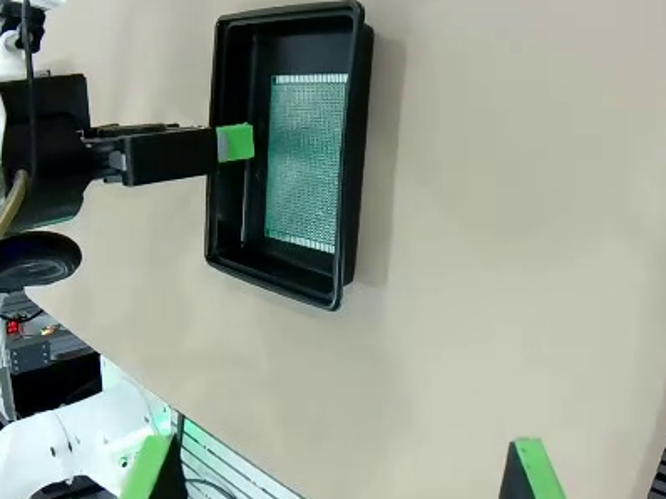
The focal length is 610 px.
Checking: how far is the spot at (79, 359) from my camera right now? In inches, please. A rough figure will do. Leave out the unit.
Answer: 105
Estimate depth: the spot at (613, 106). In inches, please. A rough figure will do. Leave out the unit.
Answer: 10
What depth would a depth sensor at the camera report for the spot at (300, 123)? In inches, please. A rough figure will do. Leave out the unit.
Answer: 16
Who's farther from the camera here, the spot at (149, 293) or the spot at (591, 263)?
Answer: spot at (149, 293)
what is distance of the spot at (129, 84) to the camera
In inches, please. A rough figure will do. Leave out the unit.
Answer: 22
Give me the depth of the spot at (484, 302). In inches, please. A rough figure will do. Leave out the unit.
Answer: 13
